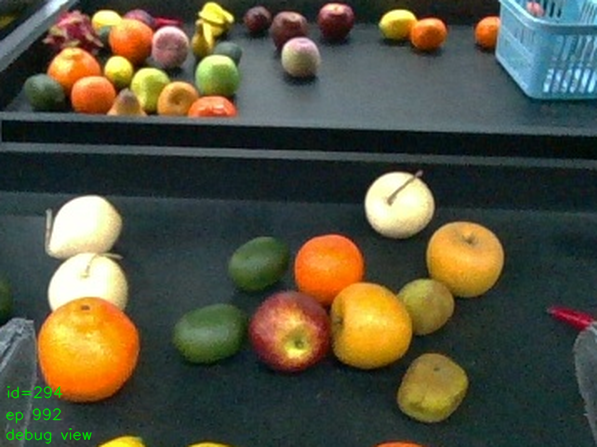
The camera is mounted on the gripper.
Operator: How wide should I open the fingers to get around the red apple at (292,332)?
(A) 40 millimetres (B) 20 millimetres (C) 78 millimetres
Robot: (C)
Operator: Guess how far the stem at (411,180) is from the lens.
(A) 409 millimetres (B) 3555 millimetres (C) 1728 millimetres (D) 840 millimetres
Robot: (D)
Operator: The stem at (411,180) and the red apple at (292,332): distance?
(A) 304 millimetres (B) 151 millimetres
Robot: (A)
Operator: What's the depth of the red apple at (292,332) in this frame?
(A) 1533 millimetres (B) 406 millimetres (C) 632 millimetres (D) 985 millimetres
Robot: (C)
